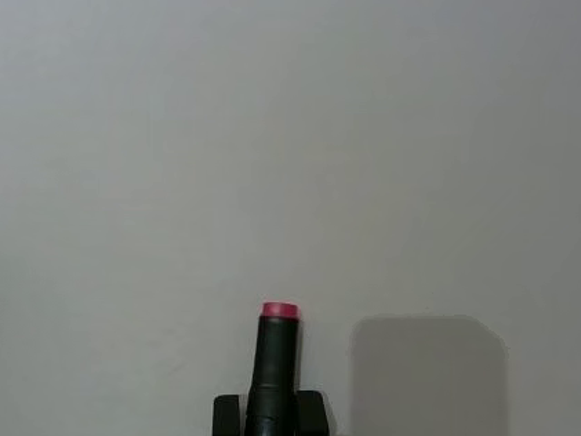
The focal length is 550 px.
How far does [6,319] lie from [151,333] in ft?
0.186

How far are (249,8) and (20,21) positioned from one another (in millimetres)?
104

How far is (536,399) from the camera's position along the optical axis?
0.663 ft

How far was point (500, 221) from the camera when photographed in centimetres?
22.3

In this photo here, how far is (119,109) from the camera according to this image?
23.0 cm

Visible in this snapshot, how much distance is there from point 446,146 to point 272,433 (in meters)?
0.135

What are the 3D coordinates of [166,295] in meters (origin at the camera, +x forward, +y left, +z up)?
(0.206, 0.048, -0.030)

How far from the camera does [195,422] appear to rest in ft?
0.629

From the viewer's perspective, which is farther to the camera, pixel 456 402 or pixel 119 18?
pixel 119 18

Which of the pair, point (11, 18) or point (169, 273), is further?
point (11, 18)

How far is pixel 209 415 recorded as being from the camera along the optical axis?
0.632ft

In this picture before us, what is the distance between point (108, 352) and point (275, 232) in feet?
0.259

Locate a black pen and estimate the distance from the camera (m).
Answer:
[271,402], 0.179 m

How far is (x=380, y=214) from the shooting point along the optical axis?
0.725ft

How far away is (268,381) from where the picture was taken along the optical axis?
183 millimetres

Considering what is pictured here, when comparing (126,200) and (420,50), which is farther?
(420,50)

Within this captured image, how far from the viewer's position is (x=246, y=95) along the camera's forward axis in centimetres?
23.5

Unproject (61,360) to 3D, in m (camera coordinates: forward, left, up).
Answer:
(0.196, 0.086, -0.054)
